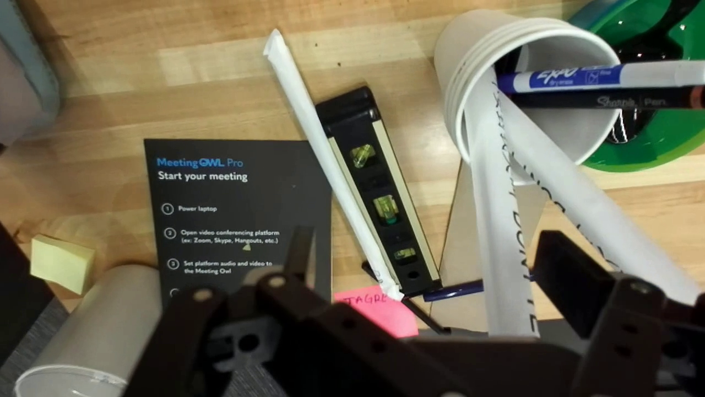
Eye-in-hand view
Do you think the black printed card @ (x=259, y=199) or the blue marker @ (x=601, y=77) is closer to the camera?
Pretty sure it's the blue marker.
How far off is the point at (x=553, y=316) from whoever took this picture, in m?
It's roughly 0.435m from the lens.
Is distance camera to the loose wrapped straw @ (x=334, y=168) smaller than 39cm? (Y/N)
Y.
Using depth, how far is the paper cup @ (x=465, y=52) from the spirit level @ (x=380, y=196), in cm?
I'd say 14.7cm.
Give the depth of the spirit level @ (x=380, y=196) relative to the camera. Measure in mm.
Roughly 326mm from the viewpoint.
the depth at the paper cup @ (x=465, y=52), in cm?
It's roughly 20.2cm from the lens.
